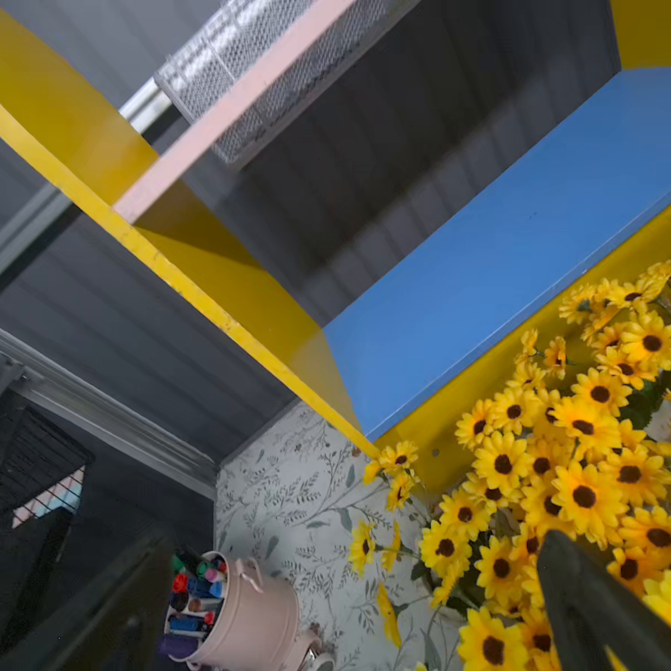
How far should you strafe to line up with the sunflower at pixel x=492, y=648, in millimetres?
Right: 76 millimetres
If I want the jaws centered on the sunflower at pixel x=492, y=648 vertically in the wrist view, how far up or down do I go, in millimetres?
Down: 147 millimetres
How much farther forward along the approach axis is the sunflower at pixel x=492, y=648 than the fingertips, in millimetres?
48 millimetres
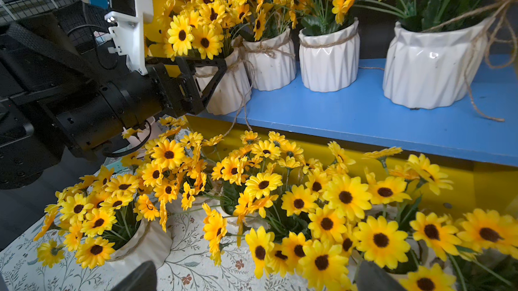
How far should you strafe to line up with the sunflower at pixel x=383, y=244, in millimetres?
Right: 105 millimetres
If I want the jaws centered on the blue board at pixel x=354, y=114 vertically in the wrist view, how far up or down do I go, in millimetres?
Up: 9 millimetres
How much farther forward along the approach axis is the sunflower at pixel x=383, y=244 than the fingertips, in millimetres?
66 millimetres
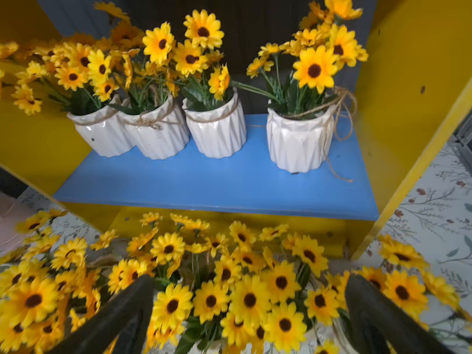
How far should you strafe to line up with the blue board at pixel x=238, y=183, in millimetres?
Left: 23 millimetres
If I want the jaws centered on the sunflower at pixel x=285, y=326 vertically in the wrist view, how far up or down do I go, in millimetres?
Down: 122 millimetres
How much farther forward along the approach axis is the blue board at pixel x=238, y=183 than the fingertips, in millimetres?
195 millimetres
